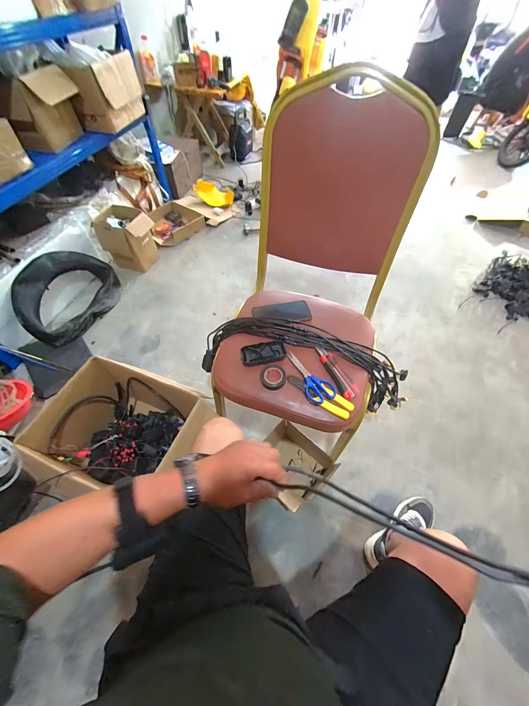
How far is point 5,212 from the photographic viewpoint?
106.4 centimetres

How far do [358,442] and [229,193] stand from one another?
1.80 meters

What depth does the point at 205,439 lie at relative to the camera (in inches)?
20.52

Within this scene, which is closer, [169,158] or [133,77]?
[133,77]

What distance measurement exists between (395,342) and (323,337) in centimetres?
75.8

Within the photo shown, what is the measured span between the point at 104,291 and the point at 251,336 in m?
1.09

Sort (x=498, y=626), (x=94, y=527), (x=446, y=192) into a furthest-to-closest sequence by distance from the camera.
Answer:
(x=446, y=192)
(x=498, y=626)
(x=94, y=527)

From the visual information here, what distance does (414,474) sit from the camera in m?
0.94

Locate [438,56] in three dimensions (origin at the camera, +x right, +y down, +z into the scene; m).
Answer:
(1.062, -1.807, 1.657)

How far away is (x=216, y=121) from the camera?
7.204 ft

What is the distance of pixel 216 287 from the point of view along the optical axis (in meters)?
1.44

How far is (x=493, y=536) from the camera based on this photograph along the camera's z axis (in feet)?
2.73

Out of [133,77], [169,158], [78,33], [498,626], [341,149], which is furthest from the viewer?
[169,158]

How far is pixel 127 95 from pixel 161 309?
1005 millimetres

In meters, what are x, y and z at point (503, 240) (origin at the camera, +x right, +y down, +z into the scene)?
(1.455, -0.687, 1.653)

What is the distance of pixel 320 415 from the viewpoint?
60.5 cm

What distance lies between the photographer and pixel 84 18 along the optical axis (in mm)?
1056

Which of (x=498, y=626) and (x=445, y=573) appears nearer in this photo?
(x=445, y=573)

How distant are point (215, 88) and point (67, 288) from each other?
163.2cm

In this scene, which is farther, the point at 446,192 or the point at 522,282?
the point at 446,192

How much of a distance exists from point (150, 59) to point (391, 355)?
2358mm

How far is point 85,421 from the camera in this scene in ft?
2.99

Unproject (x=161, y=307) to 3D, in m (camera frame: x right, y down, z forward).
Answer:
(-0.519, -0.230, 1.365)
